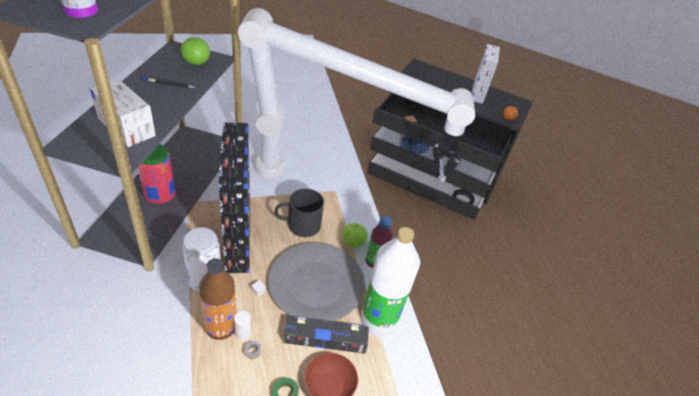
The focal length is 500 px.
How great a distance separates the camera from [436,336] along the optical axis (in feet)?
6.292

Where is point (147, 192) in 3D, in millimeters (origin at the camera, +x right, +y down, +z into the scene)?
(-524, -14, 1294)

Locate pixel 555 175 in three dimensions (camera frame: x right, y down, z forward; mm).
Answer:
(1125, -124, 2721)

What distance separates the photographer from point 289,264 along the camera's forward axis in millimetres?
1234

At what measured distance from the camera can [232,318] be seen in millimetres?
1054

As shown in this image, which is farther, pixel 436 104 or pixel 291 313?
pixel 436 104

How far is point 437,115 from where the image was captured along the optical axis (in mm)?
2309

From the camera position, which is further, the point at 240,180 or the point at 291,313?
the point at 291,313

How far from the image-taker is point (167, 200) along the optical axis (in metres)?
1.325

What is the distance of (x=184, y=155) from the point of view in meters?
1.471

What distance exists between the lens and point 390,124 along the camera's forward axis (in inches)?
85.55

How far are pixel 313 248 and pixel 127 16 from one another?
67.5 centimetres

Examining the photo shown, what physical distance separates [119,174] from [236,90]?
516 mm

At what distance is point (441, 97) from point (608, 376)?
4.482 feet

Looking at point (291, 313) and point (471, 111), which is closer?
point (291, 313)

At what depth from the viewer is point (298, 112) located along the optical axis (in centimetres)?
170.4

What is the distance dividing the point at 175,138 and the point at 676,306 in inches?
85.29
